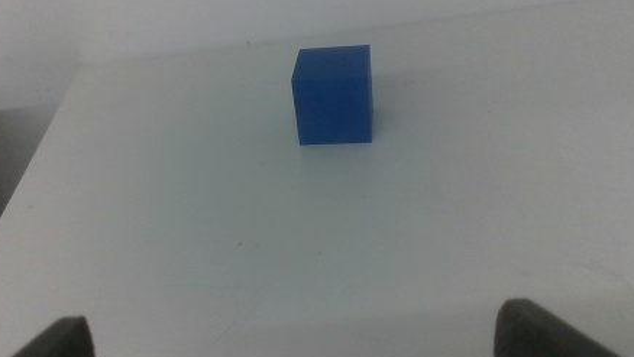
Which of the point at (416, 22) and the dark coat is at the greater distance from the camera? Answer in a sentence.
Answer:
No dark coat in view, so I can't say.
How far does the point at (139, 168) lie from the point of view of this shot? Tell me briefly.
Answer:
Roughly 440 mm from the viewpoint.
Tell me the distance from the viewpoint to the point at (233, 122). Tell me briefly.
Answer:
482 mm from the camera.
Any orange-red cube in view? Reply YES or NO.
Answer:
NO
